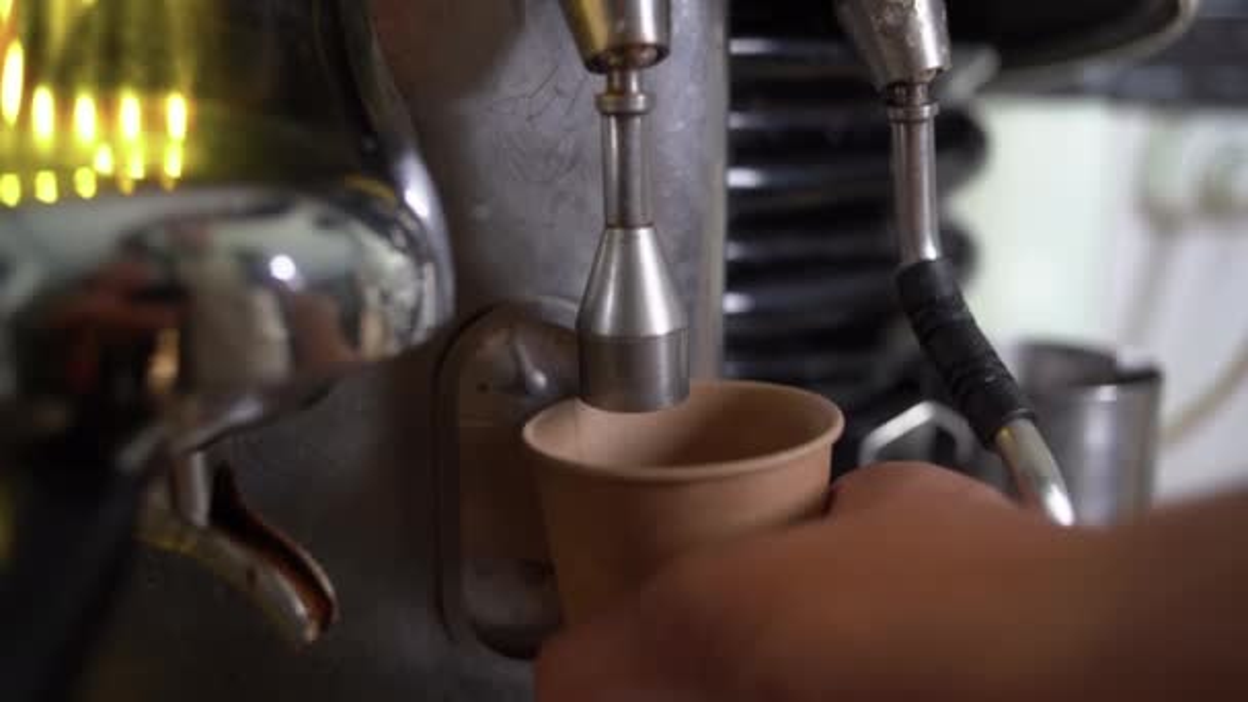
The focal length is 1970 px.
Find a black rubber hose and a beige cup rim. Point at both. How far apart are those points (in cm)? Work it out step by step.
Black rubber hose: at (961, 349), depth ≈ 52.7 cm
Beige cup rim: at (700, 471), depth ≈ 47.3 cm
Difference in the image plane ≈ 7.7 cm
Depth difference = 52.7 - 47.3 = 5.4 cm
Total distance = √(difference in the image plane² + depth difference²) = √(7.7² + 5.4²) = 9.4 cm
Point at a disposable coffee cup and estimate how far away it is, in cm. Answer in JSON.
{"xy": [676, 479], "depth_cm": 47.3}
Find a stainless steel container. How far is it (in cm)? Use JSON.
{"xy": [1097, 425], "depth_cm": 78.8}
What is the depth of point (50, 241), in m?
0.41
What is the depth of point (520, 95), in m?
0.54
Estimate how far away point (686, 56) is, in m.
0.55
